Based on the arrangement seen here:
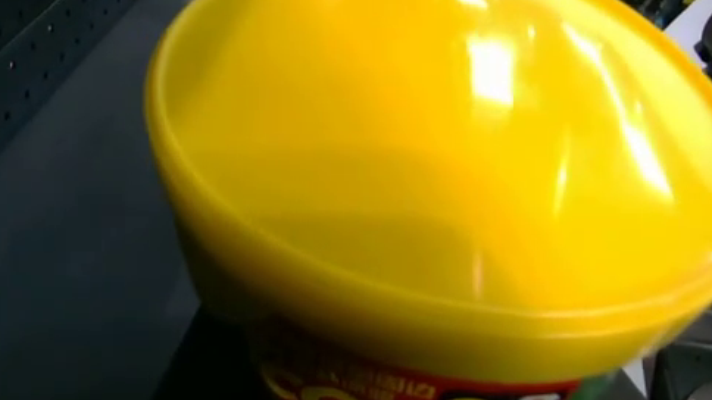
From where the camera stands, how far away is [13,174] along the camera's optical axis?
1.029 feet

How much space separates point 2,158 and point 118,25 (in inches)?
7.27

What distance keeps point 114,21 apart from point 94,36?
1.30 inches

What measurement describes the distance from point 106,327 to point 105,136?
6.27 inches

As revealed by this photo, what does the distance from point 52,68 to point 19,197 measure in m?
0.127

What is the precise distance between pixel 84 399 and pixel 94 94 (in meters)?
0.249

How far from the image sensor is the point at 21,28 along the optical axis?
33.1cm

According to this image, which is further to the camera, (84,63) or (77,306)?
(84,63)

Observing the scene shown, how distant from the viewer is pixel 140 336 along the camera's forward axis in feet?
0.802

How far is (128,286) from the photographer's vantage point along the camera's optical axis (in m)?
0.264

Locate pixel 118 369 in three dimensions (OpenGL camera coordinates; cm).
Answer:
(-11.8, -8.4, -23.2)

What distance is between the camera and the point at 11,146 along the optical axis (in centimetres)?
33.2

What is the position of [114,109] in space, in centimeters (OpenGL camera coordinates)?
(-18.5, 6.9, -36.6)

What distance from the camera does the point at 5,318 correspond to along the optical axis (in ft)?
0.802

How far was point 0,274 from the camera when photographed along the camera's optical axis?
262mm

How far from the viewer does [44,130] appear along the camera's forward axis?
345 mm

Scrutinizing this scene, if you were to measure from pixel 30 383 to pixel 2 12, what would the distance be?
0.240m

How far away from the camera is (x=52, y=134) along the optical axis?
1.125 feet

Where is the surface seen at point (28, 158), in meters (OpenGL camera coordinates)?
(-0.226, 0.029, -0.325)

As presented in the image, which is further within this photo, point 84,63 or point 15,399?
point 84,63
